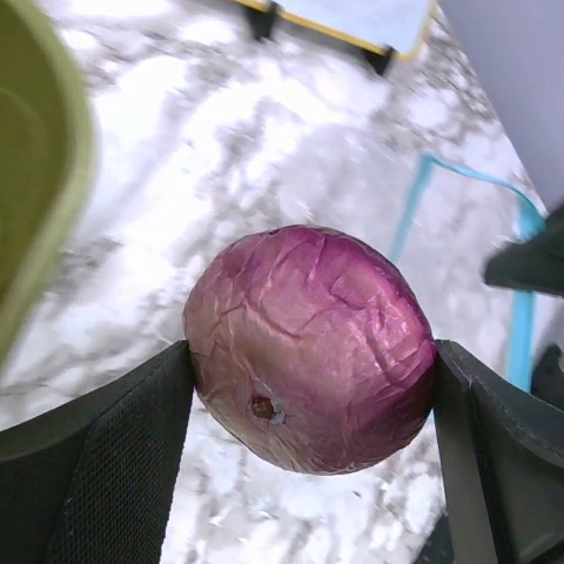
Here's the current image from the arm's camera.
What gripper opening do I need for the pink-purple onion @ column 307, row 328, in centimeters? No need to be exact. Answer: I'd say 6cm.
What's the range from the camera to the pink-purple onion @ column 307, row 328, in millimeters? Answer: The depth is 118mm.
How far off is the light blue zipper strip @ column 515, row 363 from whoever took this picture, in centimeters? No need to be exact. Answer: It's 62cm away.
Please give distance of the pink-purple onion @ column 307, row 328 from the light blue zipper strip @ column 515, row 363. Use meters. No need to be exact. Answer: approx 0.56m
